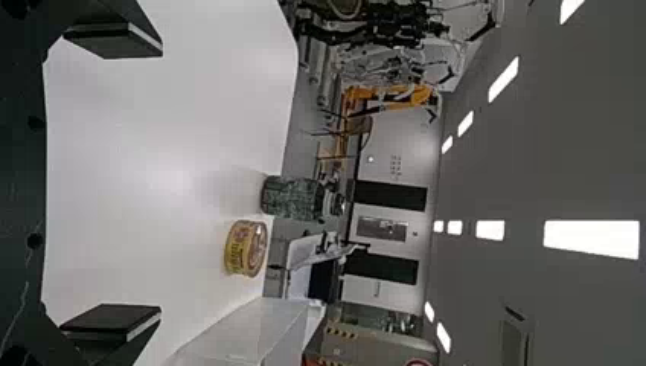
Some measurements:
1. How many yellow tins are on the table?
One
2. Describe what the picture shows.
A sideways view from a gripper shows a yellow tin and a clear jar or bottle on a white table, with robotic equipment and a large room with ceiling lights behind them.
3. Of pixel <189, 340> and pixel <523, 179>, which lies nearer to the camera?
pixel <189, 340>
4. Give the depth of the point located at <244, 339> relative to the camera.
approximately 0.4 m
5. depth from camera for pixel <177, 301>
approximately 0.3 m
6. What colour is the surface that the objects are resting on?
White
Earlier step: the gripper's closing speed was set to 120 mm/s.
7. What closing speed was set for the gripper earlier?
120 mm/s
